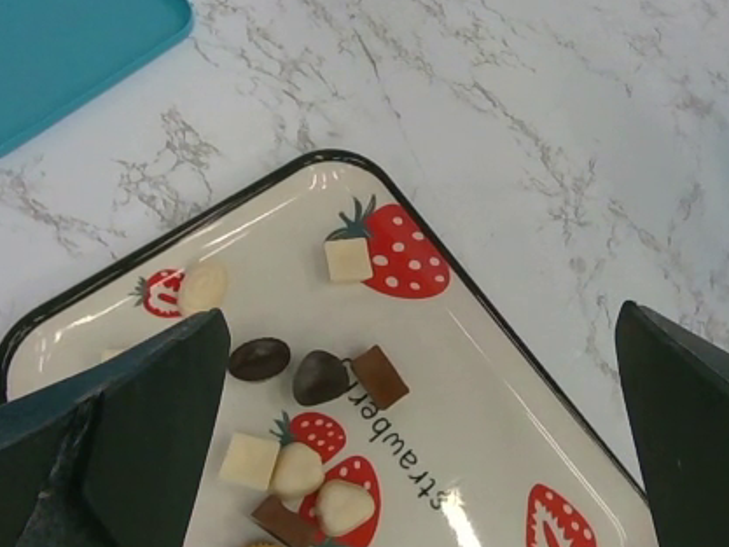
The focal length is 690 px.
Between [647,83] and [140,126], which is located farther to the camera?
[647,83]

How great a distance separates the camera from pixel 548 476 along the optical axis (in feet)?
1.41

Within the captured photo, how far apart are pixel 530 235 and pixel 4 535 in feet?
1.47

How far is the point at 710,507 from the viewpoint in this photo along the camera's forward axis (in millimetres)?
98

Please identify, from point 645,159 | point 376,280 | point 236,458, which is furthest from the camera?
point 645,159

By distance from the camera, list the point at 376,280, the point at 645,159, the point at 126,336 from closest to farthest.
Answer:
the point at 126,336
the point at 376,280
the point at 645,159

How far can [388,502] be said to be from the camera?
16.19 inches

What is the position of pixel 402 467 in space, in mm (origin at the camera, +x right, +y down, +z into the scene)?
(24, 117, 419)

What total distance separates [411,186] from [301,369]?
15.9cm

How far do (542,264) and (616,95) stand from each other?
17.7cm

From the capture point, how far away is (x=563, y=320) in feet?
1.55

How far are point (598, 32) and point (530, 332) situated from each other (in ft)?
0.94

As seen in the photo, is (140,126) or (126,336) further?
(140,126)

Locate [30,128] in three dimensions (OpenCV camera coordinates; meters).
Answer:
(-0.212, -0.093, 0.452)

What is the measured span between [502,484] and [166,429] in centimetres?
34.4

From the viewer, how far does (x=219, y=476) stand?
0.39m

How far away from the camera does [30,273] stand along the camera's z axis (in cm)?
42.6

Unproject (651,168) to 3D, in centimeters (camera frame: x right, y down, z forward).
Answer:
(23.0, -8.4, 52.9)

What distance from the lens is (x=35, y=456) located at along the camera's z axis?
0.08 m

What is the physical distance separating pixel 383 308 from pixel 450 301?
0.04 m

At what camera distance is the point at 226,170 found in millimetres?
469

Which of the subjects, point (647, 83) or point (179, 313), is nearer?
point (179, 313)

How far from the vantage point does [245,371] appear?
0.41 meters
